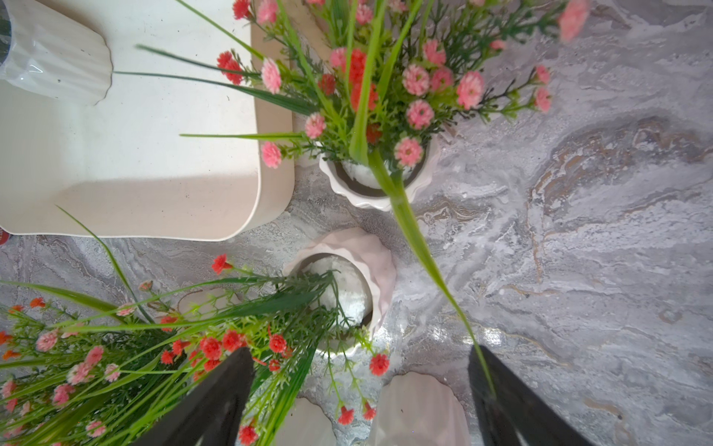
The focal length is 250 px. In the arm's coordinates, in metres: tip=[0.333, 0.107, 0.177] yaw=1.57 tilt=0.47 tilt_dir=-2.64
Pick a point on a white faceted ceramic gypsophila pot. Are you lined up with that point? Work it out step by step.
White faceted ceramic gypsophila pot: pixel (352, 180)
Going straight down, the gripper lands at: (393, 272)
Offset right in the picture: about -0.030 m
Offset up in the picture: about 0.073 m
Picture right, in the arm's axes = (cos(yaw), sin(yaw)) = (cos(1.57), sin(1.57)) = (0.001, 1.000)
Picture up, in the arm's axes = (-sin(yaw), cos(yaw)) = (-1.000, 0.001)
Move = offset right * picture right + offset up * picture up = -0.030 * (0.001, 1.000) + 0.073 * (-1.000, 0.001) = (-0.073, -0.030) m
New position = tip + move = (0.333, 0.107) + (-0.073, -0.030) = (0.260, 0.077) m
Distance to move = sqrt((-0.073)^2 + (-0.030)^2) = 0.079 m
Lined up (within 0.02 m)? 0.079 >= 0.02, so no
